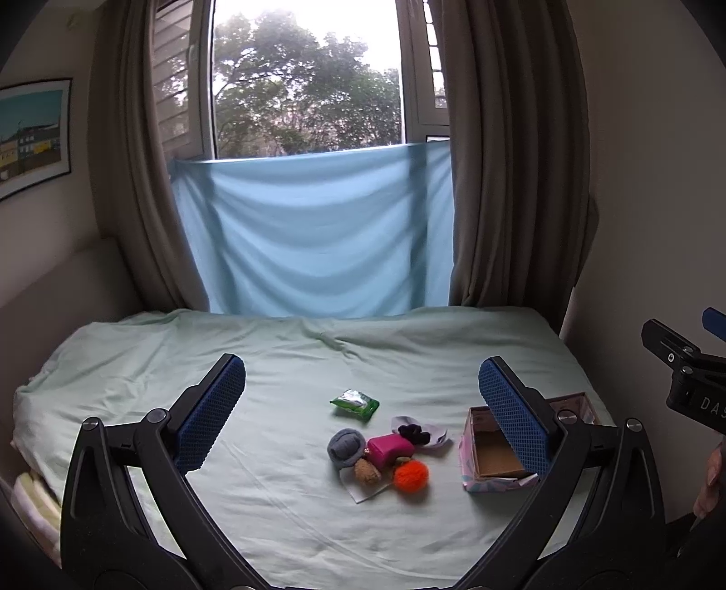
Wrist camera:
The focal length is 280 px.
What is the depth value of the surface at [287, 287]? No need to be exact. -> 1260 millimetres
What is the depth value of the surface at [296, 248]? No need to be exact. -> 1179 millimetres
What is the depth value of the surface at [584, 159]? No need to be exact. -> 691 millimetres
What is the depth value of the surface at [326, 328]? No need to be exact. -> 944 millimetres
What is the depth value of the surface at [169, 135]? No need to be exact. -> 984 millimetres
